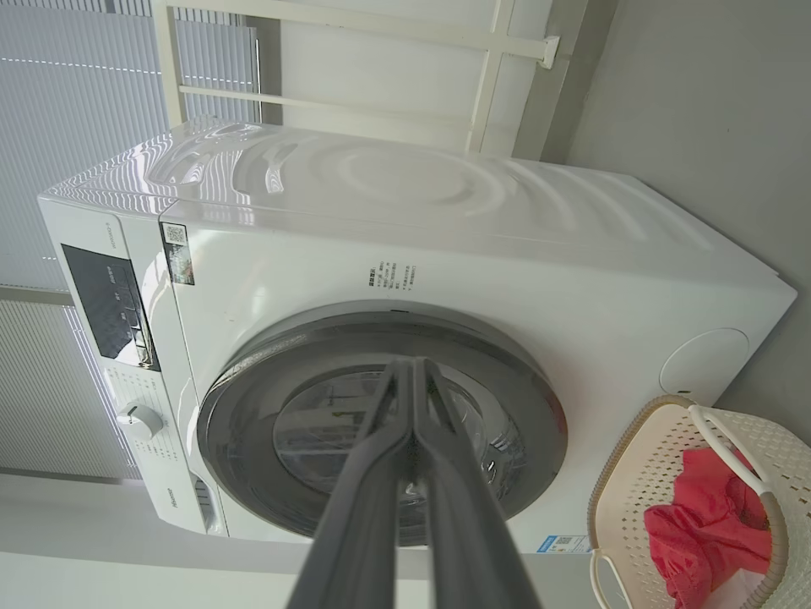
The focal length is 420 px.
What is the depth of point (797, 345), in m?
0.448
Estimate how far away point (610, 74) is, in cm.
93.0
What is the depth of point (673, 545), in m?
0.436
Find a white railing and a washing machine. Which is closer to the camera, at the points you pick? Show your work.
White railing: pixel (491, 41), depth: about 101.7 cm
Washing machine: pixel (285, 255), depth: about 41.5 cm
Depths: 41.5 < 101.7
Closer to the camera: washing machine
